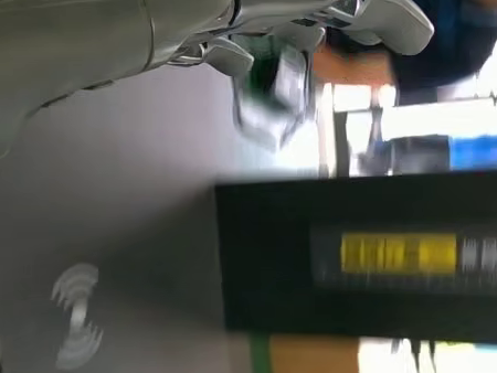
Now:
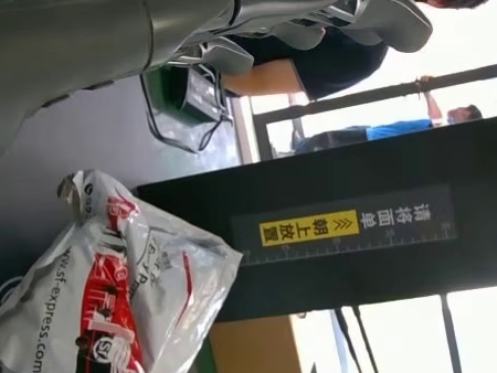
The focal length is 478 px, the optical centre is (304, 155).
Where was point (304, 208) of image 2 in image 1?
[395, 225]
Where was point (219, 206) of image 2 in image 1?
[299, 211]
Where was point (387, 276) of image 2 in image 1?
[484, 320]
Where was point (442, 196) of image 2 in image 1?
out of view
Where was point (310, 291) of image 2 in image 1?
[391, 322]
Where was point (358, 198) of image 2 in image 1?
[462, 224]
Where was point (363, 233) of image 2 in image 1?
[463, 266]
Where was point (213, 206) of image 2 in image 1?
[293, 210]
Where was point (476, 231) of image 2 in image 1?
out of view
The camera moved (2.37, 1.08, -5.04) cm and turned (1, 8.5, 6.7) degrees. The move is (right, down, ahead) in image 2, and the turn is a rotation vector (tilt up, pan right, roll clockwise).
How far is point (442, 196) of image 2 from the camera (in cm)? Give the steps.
Same point in image 1: out of view, so can't triangulate
Estimated depth ≈ 42.2 cm
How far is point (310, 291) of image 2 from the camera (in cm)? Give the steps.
Same point in image 1: (391, 322)
Lens distortion: small
Without the rotation = (391, 322) rotated by (-1, -8.5, -6.7) degrees = (339, 321)
Shift in y = 321 − 291 = 30 px
Pixels from centre = 321 − 155 = 166 px
Depth = (focal length × move down − pixels from centre × move ahead) / shift = (478 × 1.08 − 166 × (-5.04)) / 30 = (516.24 − (-836.64)) / 30 = 1352.88 / 30 = 45.1 cm
